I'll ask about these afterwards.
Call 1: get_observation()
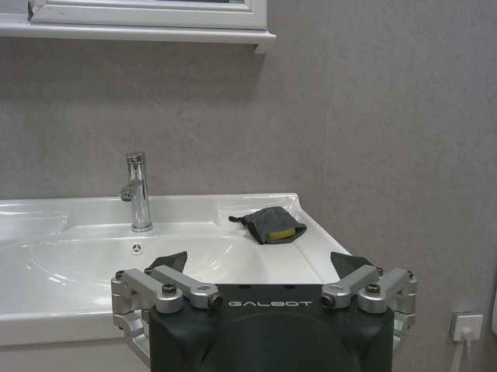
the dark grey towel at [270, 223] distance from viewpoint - 0.665 meters
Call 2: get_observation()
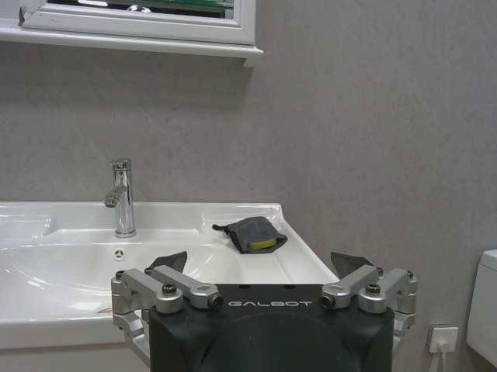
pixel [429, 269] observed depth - 0.960 meters
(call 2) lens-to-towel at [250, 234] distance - 0.674 meters
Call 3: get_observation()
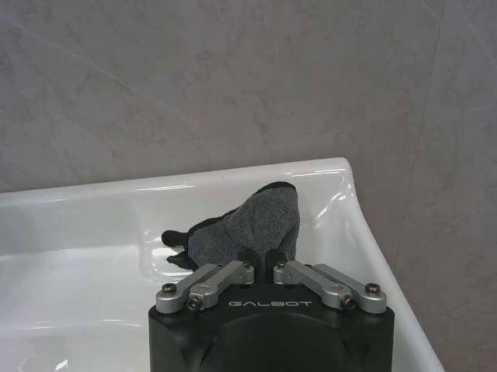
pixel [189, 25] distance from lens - 0.249 meters
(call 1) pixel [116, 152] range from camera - 0.773 meters
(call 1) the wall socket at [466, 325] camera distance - 0.948 meters
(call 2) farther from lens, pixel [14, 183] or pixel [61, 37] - Pixel [14, 183]
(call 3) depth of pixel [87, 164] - 0.325 meters
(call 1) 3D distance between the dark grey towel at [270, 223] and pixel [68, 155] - 0.534 meters
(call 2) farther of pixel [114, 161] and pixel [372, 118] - Pixel [372, 118]
